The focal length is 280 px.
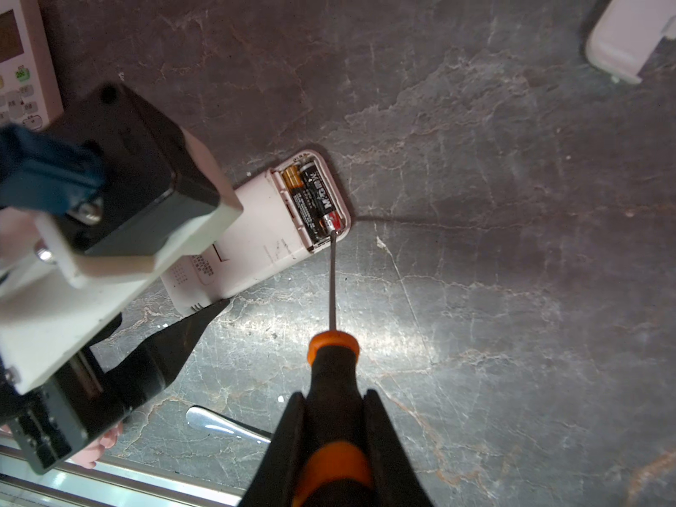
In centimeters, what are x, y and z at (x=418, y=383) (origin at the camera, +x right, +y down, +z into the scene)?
(5.1, 7.7, 18.5)

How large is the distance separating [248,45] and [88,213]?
0.490ft

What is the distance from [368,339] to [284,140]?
5.15 inches

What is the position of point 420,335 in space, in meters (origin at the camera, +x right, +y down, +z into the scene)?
(0.051, 0.048, 0.180)

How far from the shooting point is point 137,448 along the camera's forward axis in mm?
235

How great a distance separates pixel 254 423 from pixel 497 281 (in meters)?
0.190

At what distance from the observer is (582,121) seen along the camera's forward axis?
0.490 feet

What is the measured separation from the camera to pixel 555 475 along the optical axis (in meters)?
0.179

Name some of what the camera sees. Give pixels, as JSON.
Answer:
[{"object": "orange-and-black screwdriver", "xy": [333, 281]}]

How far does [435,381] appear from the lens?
0.601ft

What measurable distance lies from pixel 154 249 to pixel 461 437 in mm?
200

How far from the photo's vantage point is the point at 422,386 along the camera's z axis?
185 mm

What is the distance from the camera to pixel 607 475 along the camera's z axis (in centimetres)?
17.3

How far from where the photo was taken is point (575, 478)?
177 millimetres

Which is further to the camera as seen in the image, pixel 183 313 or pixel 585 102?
pixel 183 313

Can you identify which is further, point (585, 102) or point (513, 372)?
point (513, 372)

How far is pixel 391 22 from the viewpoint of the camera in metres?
0.157

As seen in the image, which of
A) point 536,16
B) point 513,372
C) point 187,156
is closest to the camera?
point 187,156
